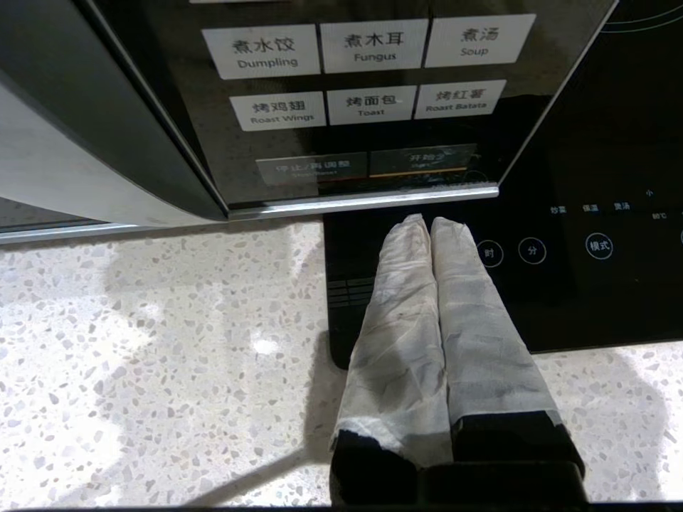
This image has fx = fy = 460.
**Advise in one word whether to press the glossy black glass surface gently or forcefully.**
Gently

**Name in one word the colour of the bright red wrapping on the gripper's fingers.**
White

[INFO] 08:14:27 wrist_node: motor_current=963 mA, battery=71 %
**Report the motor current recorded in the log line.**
The motor current recorded is 963 mA.

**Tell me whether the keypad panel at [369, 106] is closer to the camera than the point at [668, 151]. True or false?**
True

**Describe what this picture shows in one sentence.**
A gripper with two pale, wrapped fingers reaches over a speckled light countertop toward a black glass touch-control surface and an appliance panel with Chinese and English cooking labels.

